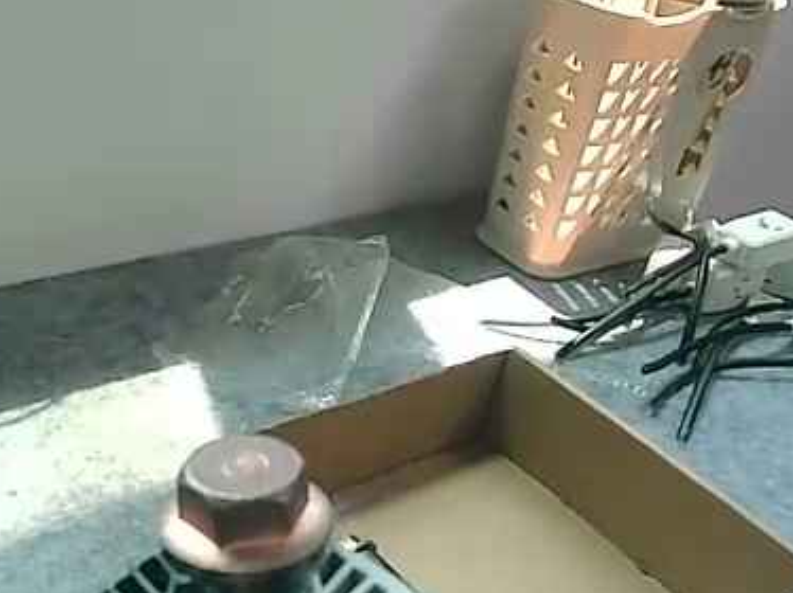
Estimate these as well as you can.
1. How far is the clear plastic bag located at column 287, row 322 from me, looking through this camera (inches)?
19.9 inches
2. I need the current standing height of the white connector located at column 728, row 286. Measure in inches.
1.1 inches
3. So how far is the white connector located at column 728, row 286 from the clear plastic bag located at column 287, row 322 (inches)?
10.6 inches
